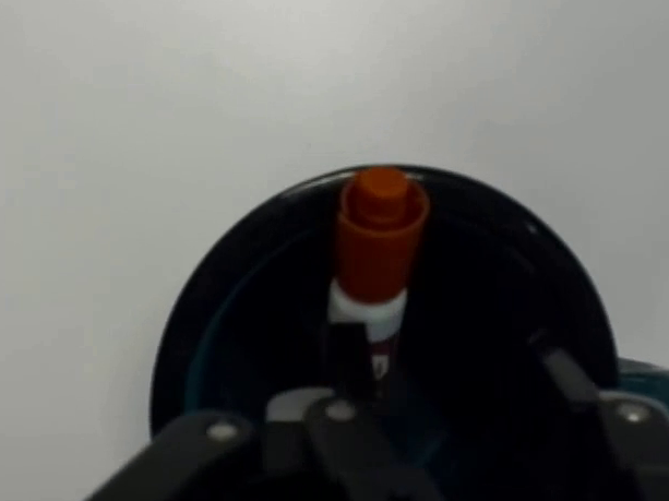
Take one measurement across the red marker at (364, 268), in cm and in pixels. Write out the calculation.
Physical size: about 1.5 cm
Endpoints: (335, 261), (408, 279)
Size in pixels = sqrt((408 - 335)^2 + (279 - 261)^2) = 75 px
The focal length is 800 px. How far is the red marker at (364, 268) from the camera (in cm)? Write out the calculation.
Depth = focal length * physical size / size in pixels = 800 * 1.5 / 75 = 16.0 cm
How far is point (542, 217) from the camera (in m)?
0.264
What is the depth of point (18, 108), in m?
0.254
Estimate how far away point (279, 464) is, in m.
0.121
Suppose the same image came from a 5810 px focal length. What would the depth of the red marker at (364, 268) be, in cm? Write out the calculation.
Depth = focal length * physical size / size in pixels = 5810 * 1.5 / 75 = 116.2 cm
